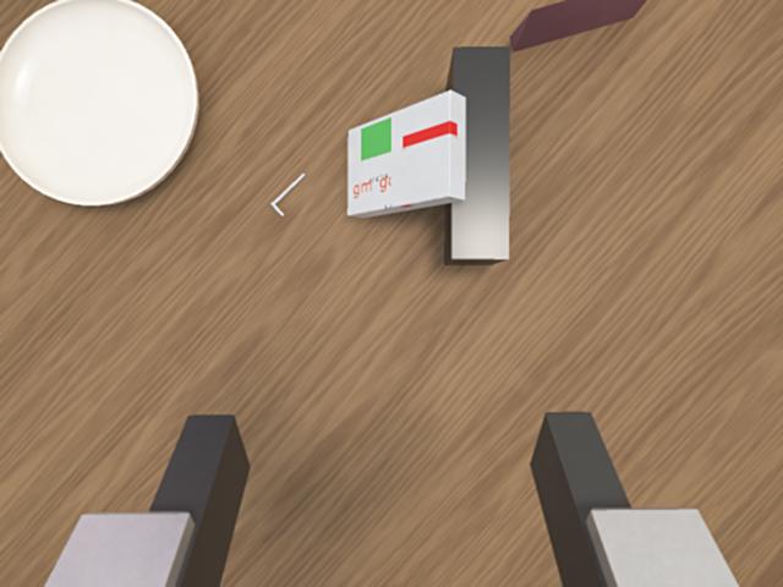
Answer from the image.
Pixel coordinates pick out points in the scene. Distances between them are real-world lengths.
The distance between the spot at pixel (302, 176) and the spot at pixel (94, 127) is 16.3 cm.
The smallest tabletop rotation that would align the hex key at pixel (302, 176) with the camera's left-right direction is 44 deg.
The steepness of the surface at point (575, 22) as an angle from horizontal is 90 deg.
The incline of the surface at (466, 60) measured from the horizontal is 0 deg.
